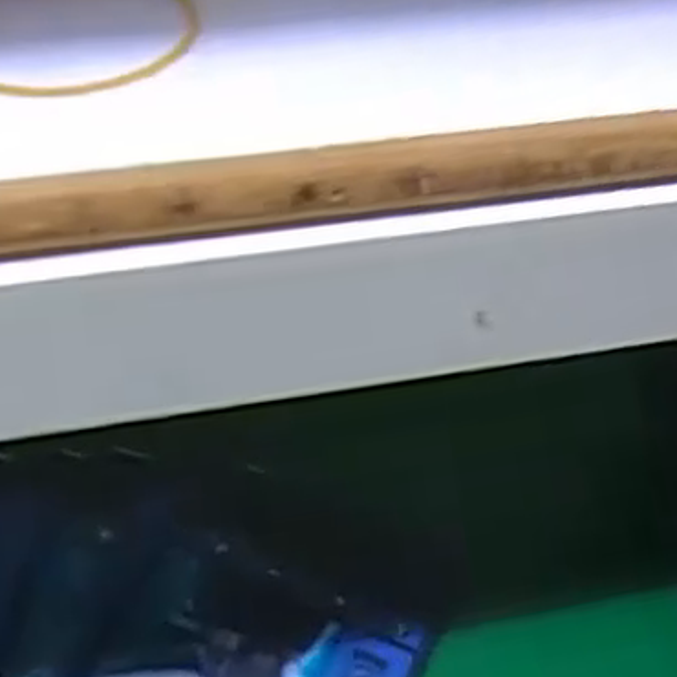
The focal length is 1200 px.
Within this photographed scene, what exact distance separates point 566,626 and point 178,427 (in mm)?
170

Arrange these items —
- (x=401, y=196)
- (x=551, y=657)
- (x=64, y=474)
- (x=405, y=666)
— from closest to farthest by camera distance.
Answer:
1. (x=401, y=196)
2. (x=405, y=666)
3. (x=64, y=474)
4. (x=551, y=657)

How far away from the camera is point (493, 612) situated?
0.470 meters

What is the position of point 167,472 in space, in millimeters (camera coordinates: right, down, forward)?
(-59, 46, 423)

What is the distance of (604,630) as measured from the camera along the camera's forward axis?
1.515 ft

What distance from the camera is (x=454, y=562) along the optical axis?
476mm

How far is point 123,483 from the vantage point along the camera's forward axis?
0.419 m

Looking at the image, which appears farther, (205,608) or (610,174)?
(205,608)

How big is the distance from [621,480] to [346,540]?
111 millimetres

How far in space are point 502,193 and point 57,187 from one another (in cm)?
7.4

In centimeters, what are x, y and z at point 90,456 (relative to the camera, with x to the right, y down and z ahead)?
(-8.6, 4.1, 42.9)

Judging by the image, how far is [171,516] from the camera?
1.344 ft

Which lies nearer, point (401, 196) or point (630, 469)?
point (401, 196)

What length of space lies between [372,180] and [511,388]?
0.946 ft

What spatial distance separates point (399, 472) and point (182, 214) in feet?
0.968

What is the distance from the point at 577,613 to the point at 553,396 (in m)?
0.086

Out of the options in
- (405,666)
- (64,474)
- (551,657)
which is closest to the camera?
(405,666)

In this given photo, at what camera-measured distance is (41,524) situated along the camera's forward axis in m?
0.404

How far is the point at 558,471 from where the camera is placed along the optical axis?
0.473m

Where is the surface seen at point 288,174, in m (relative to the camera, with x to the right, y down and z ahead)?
(-0.008, -0.027, 0.199)

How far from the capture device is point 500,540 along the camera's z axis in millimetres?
475

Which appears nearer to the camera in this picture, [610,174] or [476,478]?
[610,174]

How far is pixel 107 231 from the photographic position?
0.199 meters
